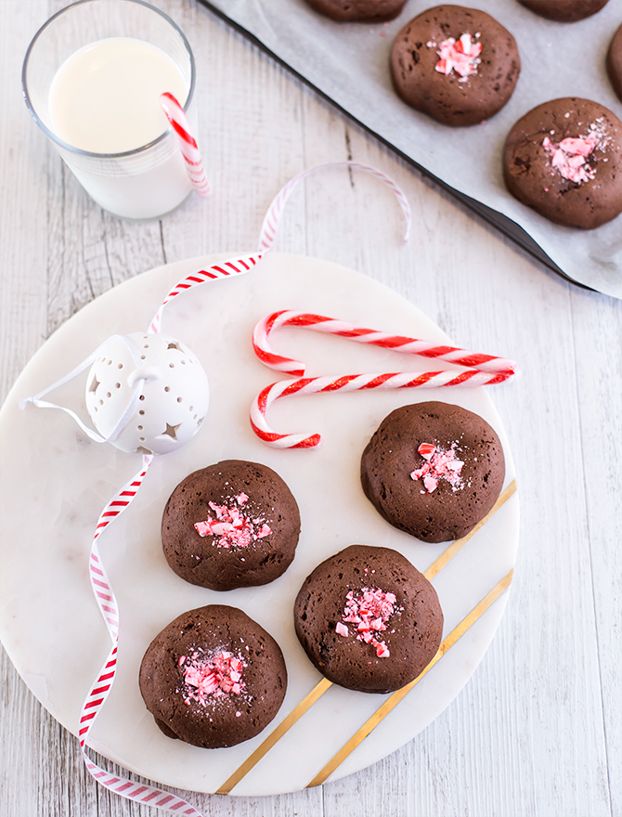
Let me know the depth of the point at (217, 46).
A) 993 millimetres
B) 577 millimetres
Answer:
B
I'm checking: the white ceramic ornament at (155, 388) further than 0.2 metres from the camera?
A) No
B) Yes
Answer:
B
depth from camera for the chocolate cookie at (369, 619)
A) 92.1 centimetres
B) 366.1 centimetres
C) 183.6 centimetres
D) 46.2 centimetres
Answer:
D
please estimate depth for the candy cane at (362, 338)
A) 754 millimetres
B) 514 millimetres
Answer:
B
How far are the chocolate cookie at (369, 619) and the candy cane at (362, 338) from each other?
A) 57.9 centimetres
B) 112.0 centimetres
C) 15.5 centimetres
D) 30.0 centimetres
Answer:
C
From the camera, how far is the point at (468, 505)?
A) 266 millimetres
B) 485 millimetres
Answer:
B
